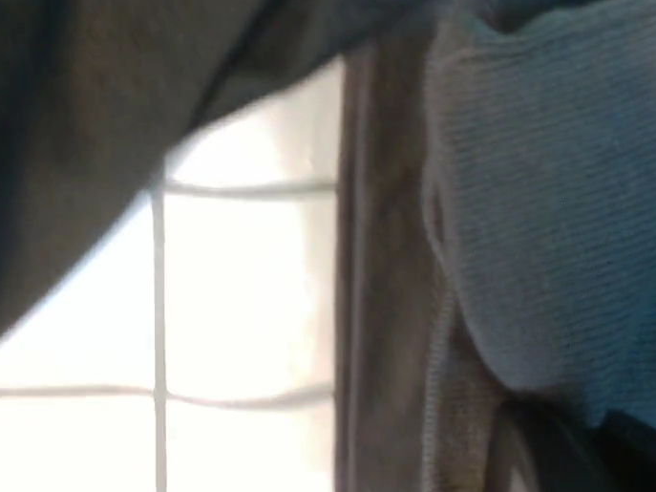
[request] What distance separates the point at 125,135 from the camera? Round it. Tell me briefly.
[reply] Approximately 5 inches.
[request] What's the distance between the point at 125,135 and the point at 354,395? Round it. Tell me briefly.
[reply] Roughly 2 inches in a straight line.
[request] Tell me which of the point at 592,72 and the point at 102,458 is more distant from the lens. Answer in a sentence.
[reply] That would be the point at 102,458.
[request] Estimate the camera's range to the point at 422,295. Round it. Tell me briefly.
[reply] 5 inches from the camera.
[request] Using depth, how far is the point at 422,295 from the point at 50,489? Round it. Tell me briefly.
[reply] Roughly 3 inches.
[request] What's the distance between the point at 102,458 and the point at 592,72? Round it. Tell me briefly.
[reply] roughly 4 inches
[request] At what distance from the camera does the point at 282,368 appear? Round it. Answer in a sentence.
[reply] The depth is 6 inches.
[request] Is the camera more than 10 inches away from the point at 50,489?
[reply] No
